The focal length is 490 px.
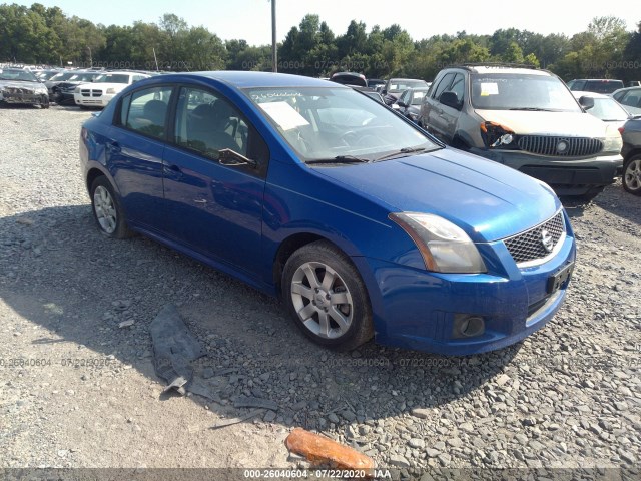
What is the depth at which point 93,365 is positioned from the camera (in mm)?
3068

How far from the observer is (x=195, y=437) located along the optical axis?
2.50 m

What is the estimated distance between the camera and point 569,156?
20.6ft

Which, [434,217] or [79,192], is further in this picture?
[79,192]

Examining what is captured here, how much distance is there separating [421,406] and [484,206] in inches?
48.3

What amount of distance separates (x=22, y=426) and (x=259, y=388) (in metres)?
1.24

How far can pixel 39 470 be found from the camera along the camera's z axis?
2275 millimetres

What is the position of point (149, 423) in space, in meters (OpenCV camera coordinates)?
(-0.90, 0.97, 2.60)

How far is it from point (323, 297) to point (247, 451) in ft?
3.40

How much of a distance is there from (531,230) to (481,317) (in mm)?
663

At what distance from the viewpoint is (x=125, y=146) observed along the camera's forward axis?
4430mm

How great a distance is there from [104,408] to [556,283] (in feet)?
8.94

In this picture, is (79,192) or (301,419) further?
(79,192)

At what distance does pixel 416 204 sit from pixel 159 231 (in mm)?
2437

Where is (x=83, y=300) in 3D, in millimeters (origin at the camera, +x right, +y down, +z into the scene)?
(-1863, 469, 3855)

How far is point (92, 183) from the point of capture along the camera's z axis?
5.09 meters

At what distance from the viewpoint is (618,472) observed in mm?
2359

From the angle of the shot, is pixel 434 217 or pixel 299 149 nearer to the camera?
pixel 434 217

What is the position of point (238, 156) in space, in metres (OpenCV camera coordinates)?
(-0.56, -0.57, 3.34)

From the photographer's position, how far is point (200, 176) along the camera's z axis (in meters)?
3.68

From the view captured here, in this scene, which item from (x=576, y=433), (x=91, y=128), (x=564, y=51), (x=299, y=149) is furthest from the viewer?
(x=564, y=51)

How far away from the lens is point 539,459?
243 centimetres

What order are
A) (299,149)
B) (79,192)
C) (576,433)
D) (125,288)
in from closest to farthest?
1. (576,433)
2. (299,149)
3. (125,288)
4. (79,192)
